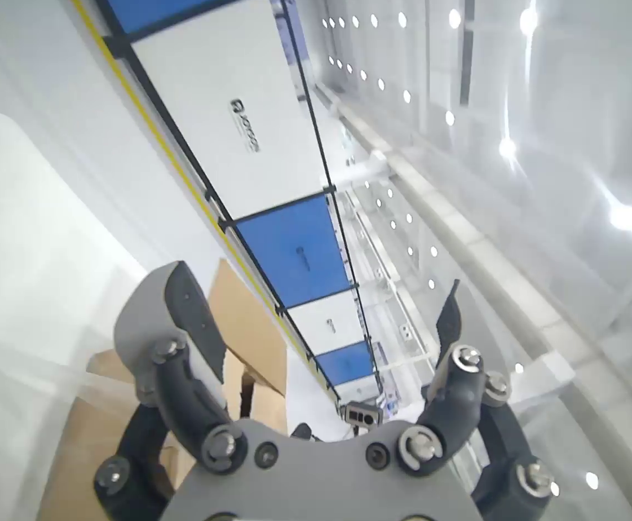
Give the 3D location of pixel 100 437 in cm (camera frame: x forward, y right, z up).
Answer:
(25.0, -21.6, -17.7)

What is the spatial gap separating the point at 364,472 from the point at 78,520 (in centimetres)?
31.4

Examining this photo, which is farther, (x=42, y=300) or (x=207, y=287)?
(x=207, y=287)

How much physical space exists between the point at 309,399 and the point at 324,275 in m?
2.020

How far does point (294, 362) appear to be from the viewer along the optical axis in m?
3.741

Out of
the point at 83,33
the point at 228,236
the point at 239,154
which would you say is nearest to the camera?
the point at 83,33

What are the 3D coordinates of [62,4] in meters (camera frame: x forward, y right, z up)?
(1.272, -1.343, 1.354)

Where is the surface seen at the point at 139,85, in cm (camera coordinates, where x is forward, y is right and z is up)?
(182.0, -122.8, 121.7)

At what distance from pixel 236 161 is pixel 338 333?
116.63 inches

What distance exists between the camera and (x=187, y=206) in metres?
2.075

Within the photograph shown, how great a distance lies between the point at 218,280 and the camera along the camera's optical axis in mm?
390

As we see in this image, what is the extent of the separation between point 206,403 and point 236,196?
2.548 metres

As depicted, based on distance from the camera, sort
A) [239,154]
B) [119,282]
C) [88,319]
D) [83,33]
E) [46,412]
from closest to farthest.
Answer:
[46,412] < [88,319] < [119,282] < [83,33] < [239,154]

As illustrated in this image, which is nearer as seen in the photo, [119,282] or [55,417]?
[55,417]

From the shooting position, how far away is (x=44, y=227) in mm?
330

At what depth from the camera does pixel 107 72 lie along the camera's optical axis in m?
1.545

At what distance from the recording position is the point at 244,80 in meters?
1.885

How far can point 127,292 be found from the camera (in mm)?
433

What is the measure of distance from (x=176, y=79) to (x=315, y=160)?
1.157 meters

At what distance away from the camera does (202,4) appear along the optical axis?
1.579 meters

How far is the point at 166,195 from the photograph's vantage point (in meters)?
1.842

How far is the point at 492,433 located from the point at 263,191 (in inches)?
99.74

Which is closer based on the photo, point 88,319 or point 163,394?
point 163,394
